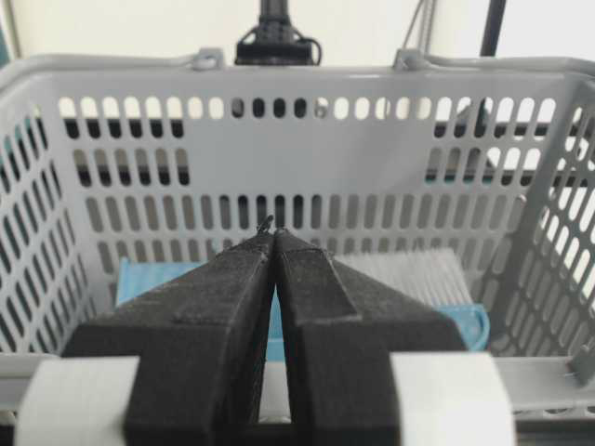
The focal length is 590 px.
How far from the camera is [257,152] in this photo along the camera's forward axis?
48.0 cm

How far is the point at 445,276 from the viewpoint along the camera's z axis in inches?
19.55

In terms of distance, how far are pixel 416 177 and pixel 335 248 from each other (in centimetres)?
9.7

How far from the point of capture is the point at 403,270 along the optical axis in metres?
0.501

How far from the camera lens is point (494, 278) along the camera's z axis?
0.565m

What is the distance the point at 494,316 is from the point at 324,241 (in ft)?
0.609

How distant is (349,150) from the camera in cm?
48.7

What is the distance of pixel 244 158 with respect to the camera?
48.2 cm

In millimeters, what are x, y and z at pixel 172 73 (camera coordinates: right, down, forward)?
(-83, -105, 428)

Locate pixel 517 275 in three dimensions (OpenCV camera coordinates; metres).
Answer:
(0.210, 0.051, 0.537)

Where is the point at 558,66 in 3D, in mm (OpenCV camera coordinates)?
(207, -117, 450)

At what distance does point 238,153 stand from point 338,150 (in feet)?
0.270

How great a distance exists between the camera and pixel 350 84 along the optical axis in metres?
0.440

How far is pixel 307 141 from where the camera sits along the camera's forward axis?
0.479 m

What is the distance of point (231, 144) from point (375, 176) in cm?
12.5

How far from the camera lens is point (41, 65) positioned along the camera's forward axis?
420 millimetres
